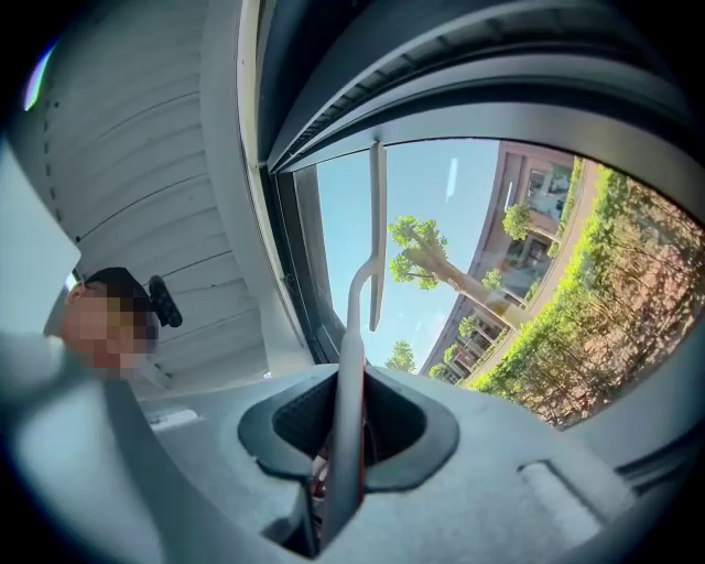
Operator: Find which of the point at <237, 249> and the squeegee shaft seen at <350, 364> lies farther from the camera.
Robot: the point at <237, 249>
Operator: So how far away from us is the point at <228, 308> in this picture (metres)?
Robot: 1.492 metres
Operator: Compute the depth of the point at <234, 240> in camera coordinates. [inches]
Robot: 45.2 inches
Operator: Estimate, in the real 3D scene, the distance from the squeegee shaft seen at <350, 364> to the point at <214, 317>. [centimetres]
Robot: 203.0 centimetres
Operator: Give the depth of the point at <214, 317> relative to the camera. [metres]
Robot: 1.440 metres
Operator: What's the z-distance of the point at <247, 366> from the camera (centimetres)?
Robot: 193.5 centimetres
